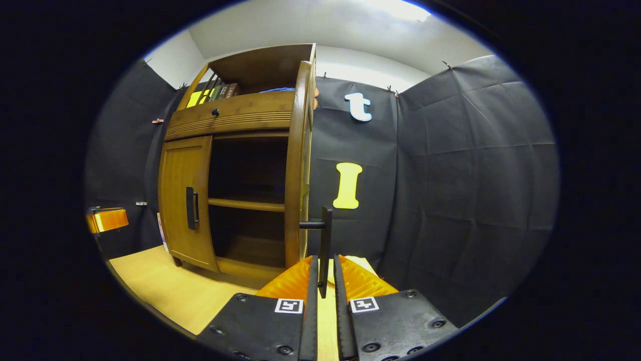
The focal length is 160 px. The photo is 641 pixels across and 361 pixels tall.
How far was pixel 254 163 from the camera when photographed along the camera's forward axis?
2.432 ft

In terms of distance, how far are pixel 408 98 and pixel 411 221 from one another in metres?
1.013

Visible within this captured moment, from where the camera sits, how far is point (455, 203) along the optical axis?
57.6cm

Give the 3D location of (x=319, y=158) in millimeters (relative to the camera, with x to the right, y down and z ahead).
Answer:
(-12, -192, 1024)

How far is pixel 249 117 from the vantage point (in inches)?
15.73

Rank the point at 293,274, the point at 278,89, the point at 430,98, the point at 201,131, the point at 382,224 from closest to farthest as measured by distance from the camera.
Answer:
the point at 293,274, the point at 201,131, the point at 278,89, the point at 430,98, the point at 382,224

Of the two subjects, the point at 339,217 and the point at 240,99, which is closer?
the point at 240,99

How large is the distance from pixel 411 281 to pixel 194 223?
1.160 metres

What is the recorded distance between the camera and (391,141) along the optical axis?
3.485 ft

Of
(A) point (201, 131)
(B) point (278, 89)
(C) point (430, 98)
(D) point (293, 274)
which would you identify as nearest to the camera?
(D) point (293, 274)

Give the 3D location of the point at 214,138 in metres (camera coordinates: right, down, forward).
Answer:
(-0.339, -0.166, 0.407)

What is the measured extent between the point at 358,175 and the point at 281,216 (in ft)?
1.896

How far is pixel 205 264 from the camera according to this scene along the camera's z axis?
390 mm

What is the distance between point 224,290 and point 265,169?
0.639 meters

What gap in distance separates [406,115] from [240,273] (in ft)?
4.651

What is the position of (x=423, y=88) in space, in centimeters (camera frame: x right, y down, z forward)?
(71.0, -75.1, 75.6)

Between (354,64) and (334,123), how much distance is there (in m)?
1.029

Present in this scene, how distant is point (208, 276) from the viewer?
41.9 centimetres

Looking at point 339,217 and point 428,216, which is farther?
point 339,217

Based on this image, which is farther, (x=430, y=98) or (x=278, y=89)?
(x=430, y=98)

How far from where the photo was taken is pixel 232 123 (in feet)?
1.299

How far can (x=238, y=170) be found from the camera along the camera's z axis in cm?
73.5

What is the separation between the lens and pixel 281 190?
29.76 inches
